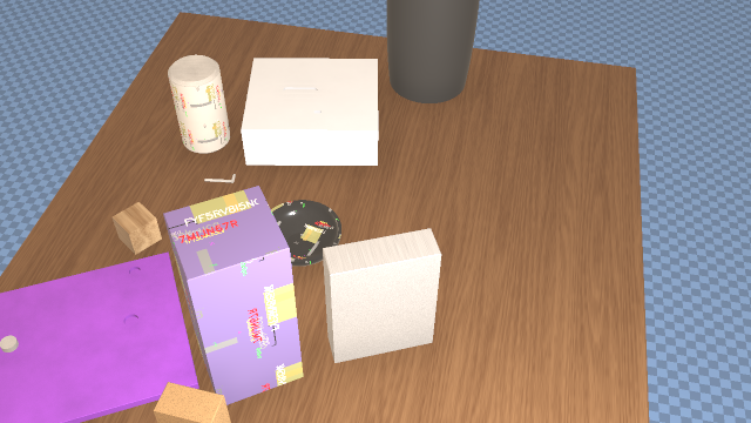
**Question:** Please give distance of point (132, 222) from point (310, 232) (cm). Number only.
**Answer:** 21.4

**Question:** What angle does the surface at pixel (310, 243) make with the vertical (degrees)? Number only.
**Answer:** 89

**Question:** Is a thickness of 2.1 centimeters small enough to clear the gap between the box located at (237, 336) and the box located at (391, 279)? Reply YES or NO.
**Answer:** YES

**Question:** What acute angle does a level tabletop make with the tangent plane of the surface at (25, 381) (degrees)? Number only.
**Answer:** 0

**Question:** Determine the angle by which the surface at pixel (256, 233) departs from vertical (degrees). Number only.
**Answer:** 90

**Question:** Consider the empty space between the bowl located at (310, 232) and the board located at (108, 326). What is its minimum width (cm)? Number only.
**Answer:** 10.7

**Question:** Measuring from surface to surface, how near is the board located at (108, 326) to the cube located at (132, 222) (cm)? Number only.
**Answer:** 1.6

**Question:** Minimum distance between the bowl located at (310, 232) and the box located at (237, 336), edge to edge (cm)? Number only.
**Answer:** 5.9

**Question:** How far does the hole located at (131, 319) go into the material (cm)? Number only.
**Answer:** 0.5

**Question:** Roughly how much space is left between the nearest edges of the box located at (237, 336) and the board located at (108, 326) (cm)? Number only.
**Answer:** 0.9

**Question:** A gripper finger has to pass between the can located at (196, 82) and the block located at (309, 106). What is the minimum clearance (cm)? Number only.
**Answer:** 2.8

